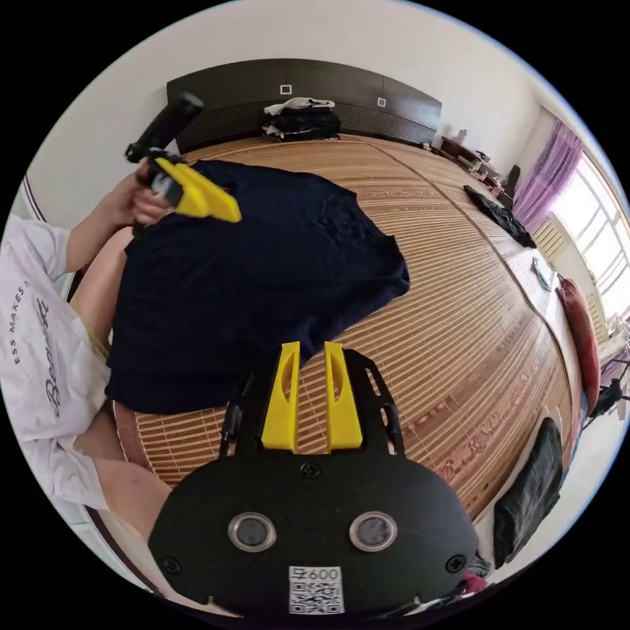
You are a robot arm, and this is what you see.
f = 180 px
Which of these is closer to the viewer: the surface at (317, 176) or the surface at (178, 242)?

the surface at (178, 242)

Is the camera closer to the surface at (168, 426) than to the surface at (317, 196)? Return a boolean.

true

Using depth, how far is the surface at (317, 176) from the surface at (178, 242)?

around 48 centimetres

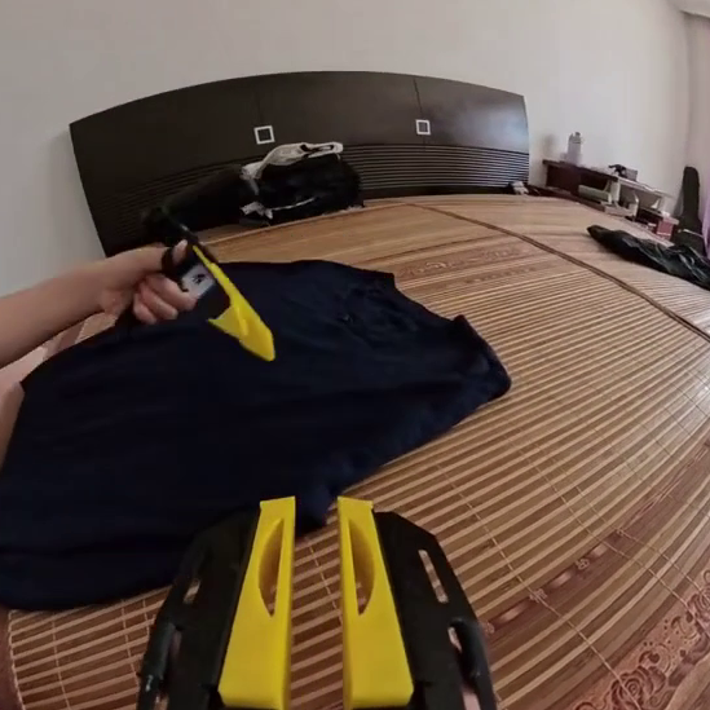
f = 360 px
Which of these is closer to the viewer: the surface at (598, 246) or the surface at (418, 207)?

the surface at (598, 246)

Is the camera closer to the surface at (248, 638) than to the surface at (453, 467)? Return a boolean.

true

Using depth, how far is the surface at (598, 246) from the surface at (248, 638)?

around 133 centimetres

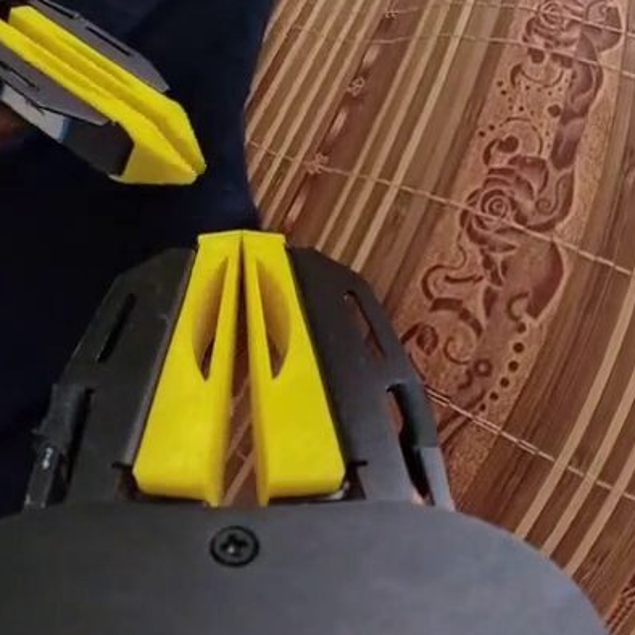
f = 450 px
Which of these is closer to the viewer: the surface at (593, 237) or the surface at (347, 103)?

the surface at (593, 237)

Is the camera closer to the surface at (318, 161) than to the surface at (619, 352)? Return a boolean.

false

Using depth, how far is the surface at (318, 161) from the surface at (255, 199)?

around 4 centimetres

